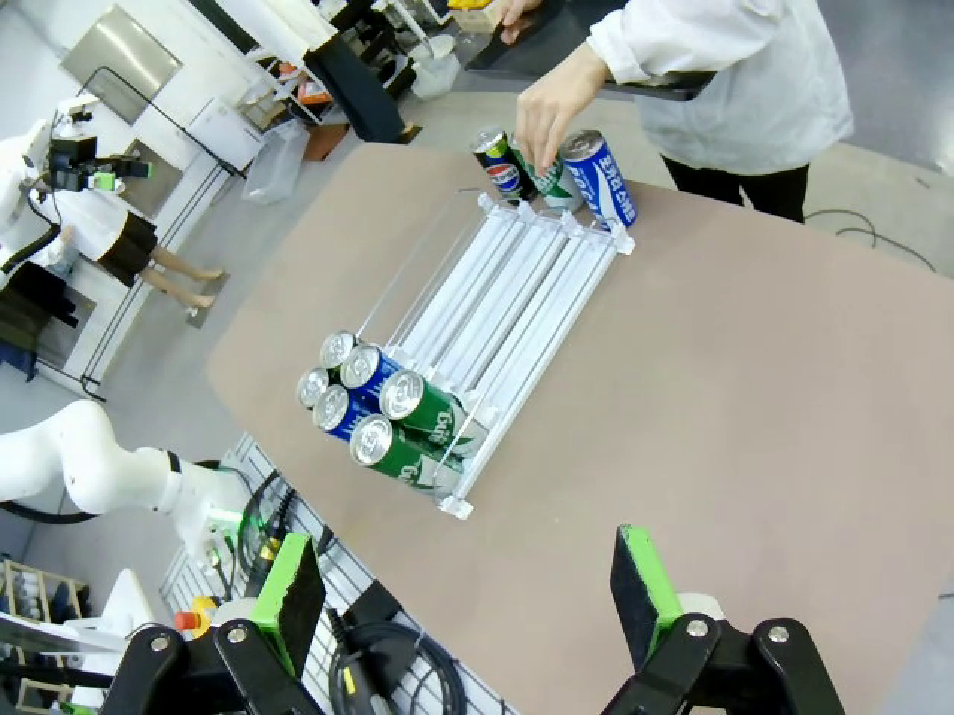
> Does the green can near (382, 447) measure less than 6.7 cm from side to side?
Yes
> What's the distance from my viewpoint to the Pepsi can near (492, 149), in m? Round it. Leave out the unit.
0.66
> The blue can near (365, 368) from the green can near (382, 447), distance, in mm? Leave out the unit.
98
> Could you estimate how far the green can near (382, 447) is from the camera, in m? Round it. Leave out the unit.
0.50
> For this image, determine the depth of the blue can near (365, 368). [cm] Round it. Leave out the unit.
56
